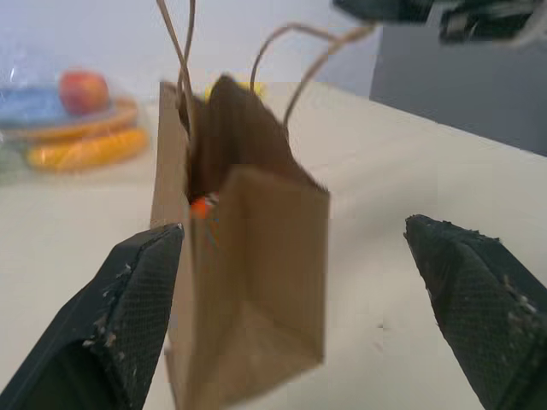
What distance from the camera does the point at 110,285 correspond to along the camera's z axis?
0.07m

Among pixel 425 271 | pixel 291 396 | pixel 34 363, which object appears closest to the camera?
pixel 34 363

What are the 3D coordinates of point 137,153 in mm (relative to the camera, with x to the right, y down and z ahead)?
(-195, -77, 478)

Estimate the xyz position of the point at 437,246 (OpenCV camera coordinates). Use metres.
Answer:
(0.041, 0.010, 0.085)

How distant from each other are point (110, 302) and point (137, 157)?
1.459ft

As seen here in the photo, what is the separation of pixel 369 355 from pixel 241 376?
0.09 meters

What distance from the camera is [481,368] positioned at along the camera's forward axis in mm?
70

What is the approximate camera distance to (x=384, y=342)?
0.24 metres

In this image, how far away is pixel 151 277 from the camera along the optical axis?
0.07 metres

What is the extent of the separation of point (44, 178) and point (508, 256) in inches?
18.72

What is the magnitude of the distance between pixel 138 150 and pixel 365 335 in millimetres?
393

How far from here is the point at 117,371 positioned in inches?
2.39

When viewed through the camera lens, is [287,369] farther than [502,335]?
Yes

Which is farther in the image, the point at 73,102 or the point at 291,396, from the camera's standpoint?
the point at 73,102

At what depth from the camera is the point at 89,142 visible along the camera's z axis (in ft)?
1.42

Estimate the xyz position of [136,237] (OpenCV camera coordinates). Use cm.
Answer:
(-3.5, 0.8, 8.5)

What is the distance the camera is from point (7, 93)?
466mm

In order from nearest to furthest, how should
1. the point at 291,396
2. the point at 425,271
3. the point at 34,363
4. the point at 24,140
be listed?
the point at 34,363 → the point at 425,271 → the point at 291,396 → the point at 24,140

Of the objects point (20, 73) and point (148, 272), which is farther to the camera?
point (20, 73)

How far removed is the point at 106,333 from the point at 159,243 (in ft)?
0.09

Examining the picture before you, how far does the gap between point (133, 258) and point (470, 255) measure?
72mm

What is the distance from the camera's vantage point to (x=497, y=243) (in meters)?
0.07

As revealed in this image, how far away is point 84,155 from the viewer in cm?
42.8
